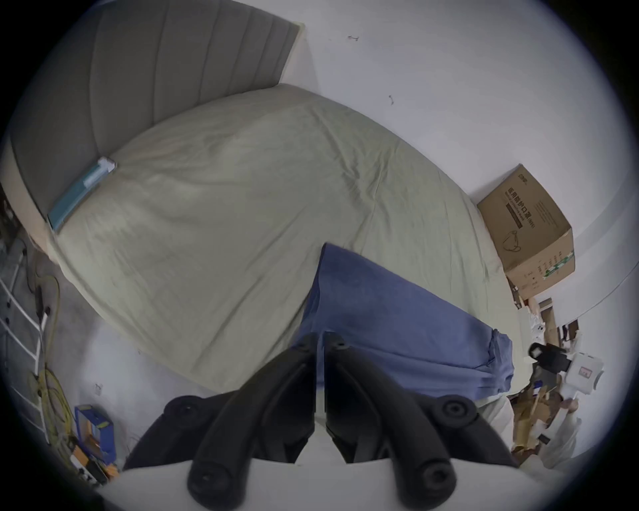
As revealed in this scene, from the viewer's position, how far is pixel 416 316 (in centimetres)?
26.7

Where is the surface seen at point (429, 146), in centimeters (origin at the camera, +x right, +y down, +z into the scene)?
(64.0, -64.0, 86.1)

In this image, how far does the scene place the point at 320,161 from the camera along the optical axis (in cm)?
37.3

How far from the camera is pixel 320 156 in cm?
38.4

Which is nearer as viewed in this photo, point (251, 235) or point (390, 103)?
point (251, 235)

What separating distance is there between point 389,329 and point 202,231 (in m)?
0.273

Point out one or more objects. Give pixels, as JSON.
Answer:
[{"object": "floor", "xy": [120, 363]}]

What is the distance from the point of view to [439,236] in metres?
0.437

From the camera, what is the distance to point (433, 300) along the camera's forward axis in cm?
30.3

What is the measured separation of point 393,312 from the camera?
25.2 centimetres

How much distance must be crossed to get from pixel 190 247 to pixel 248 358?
13.5 centimetres

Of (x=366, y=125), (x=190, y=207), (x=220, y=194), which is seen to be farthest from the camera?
(x=366, y=125)

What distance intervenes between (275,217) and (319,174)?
0.494 feet

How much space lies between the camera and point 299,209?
278 mm

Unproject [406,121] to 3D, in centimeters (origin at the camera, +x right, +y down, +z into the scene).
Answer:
(47.5, -73.8, 79.6)

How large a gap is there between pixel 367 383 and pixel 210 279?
0.177 m

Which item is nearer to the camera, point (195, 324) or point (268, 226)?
point (195, 324)

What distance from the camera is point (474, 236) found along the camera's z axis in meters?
0.612
